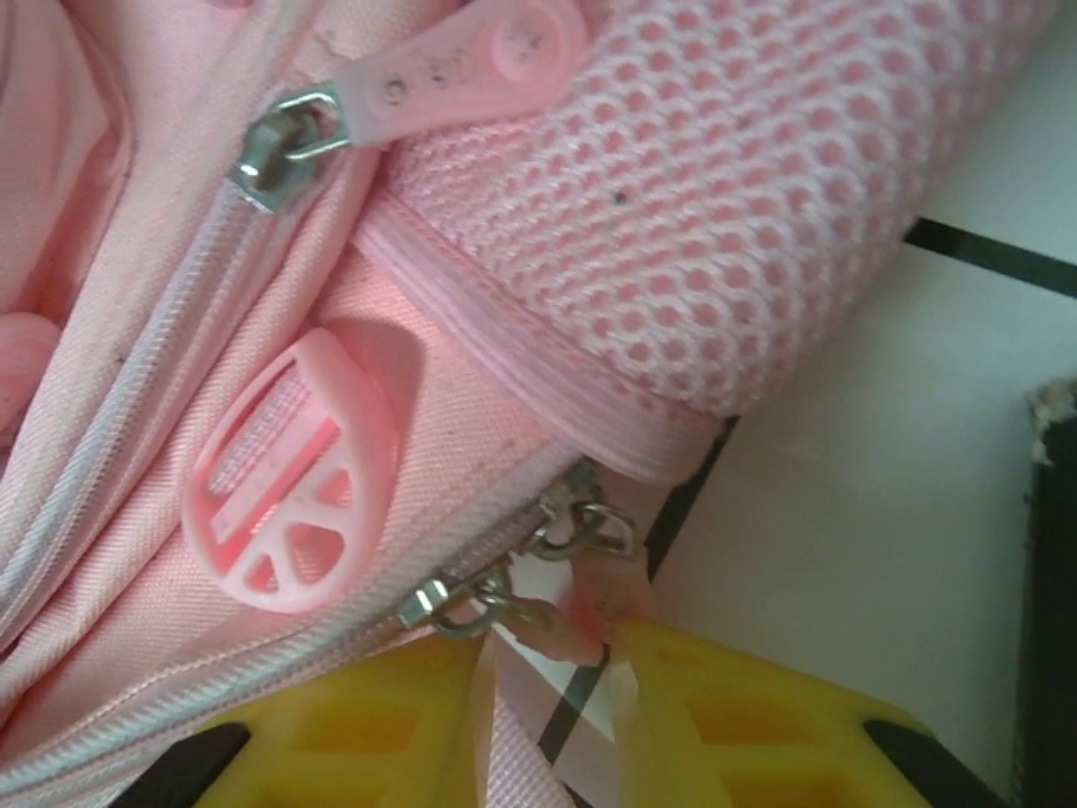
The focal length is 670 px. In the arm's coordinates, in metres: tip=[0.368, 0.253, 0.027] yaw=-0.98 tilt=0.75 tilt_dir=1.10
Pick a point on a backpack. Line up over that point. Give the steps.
Backpack: pixel (465, 278)
Where the gripper would land: (552, 656)
Error right in the picture ≈ 0.003 m
Error up in the picture ≈ 0.045 m
Picture right, in the arm's axes = (cos(yaw), sin(yaw)) = (cos(-0.98), sin(-0.98)) = (0.557, -0.830)
Picture up, in the arm's axes = (-sin(yaw), cos(yaw)) = (0.830, 0.557)
Move = error right * picture right + error up * picture up = 0.003 * (0.557, -0.830) + 0.045 * (0.830, 0.557) = (0.039, 0.023) m
Goal = tip + move = (0.368, 0.253) + (0.039, 0.023) = (0.407, 0.276) m
Length of the move = sqrt(0.039^2 + 0.023^2) = 0.045 m
Lined up already (within 0.02 m)? 0.045 >= 0.02, so no
